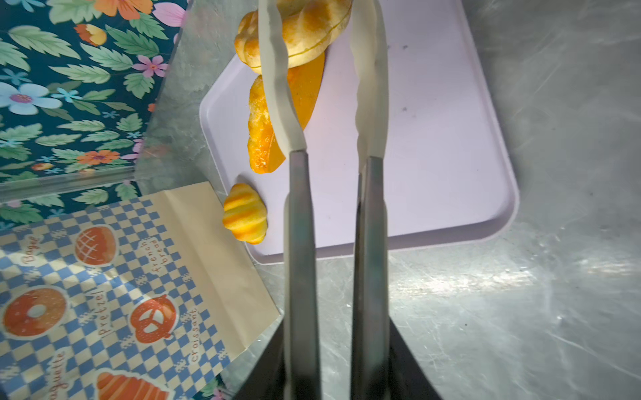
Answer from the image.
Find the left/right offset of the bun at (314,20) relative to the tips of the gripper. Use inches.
left by 0.5 in
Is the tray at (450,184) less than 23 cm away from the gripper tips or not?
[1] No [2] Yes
2
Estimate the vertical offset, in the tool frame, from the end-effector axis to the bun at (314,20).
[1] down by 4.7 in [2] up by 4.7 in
2
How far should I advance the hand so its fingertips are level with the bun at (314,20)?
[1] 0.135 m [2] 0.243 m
1
